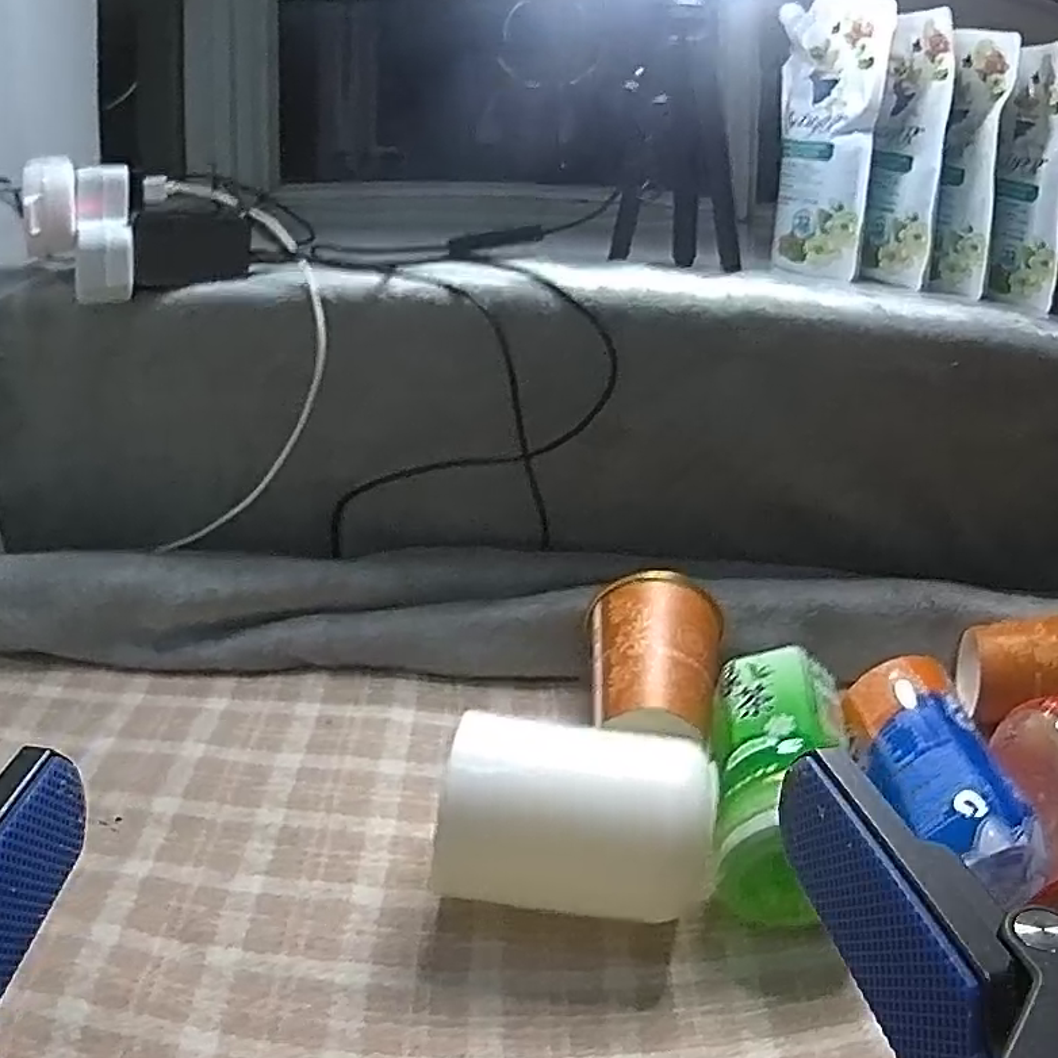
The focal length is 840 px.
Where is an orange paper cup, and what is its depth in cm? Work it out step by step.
Pixel: (655, 624)
Edges: (591, 642), (720, 662)
Size in pixels = √((720 - 591)² + (662 - 642)²) = 131 px
Real size ≈ 6.2 cm
Depth = focal length × real size / size in pixels = 840 × 6.2 / 131 = 39.8 cm
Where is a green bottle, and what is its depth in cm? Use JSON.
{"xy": [775, 709], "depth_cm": 32.5}
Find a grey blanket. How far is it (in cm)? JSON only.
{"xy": [422, 612], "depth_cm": 44.3}
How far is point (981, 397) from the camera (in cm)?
40.7
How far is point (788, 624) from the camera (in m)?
0.420
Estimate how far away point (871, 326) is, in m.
0.402
